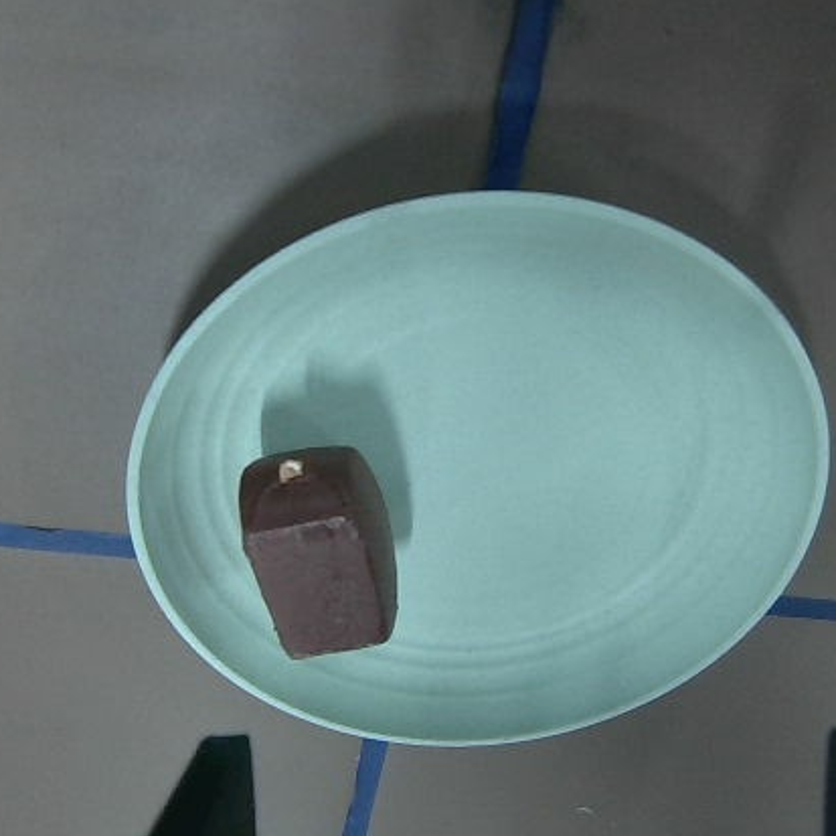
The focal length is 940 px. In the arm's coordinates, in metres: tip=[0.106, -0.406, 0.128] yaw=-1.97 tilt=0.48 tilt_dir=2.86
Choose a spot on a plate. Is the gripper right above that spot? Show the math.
Plate: pixel (579, 403)
Going straight down, the gripper lands at: (475, 374)
Error right in the picture ≈ 0.031 m
Error up in the picture ≈ -0.011 m
Picture right, in the arm's axes = (cos(yaw), sin(yaw)) = (cos(-1.97), sin(-1.97)) = (-0.389, -0.921)
Picture up, in the arm's axes = (-sin(yaw), cos(yaw)) = (0.921, -0.389)
Move = error right × picture right + error up × picture up = 0.031 × (-0.389, -0.921) + (-0.011) × (0.921, -0.389) = (-0.022, -0.024) m
New position = tip + move = (0.106, -0.406) + (-0.022, -0.024) = (0.084, -0.430) m
Length of the move = √((-0.022)² + (-0.024)²) = 0.033 m
Lined up (within 0.02 m)? 0.033 ≥ 0.02, so no
